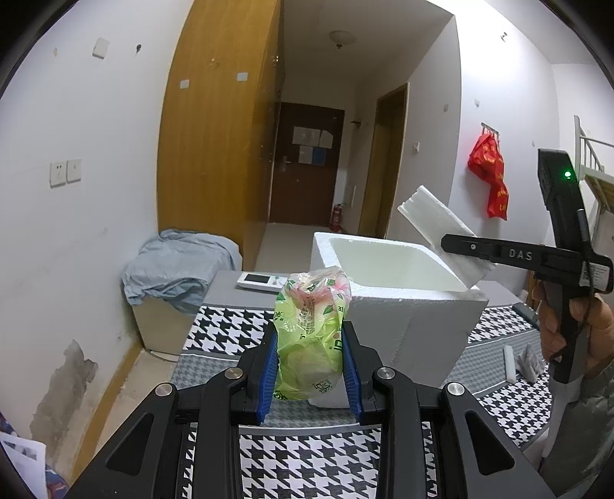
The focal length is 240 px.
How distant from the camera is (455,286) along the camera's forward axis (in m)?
0.24

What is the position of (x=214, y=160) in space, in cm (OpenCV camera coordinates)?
(-54.1, -61.5, 118.4)

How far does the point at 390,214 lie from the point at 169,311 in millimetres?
2030

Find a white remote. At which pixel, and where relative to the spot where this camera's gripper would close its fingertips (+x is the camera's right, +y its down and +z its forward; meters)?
(261,282), offset (-0.097, -0.004, 0.349)

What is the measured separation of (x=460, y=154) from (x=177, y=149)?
176.2cm

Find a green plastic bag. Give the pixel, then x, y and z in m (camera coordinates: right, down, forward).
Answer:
[310, 330], at (0.001, 0.030, 0.110)

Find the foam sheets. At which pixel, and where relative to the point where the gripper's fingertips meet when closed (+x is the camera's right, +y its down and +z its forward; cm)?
[433,223], offset (12.8, -8.0, 8.5)

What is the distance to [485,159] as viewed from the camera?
42.35 inches

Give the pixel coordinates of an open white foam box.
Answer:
(406, 311)

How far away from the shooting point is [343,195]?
383.9 cm

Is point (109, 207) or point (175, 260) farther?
point (175, 260)

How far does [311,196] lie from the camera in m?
3.81

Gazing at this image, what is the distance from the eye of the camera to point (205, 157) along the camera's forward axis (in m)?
1.17

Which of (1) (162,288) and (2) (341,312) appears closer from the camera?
(2) (341,312)

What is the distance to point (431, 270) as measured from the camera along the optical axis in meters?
0.29

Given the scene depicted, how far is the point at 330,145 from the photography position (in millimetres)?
3484

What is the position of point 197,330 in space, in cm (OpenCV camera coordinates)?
(-18.1, 10.2, 34.3)

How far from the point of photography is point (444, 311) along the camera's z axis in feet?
0.63

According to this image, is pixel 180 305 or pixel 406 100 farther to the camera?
pixel 406 100

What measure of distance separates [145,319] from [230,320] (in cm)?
94.9

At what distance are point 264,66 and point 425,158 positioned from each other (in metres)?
1.34
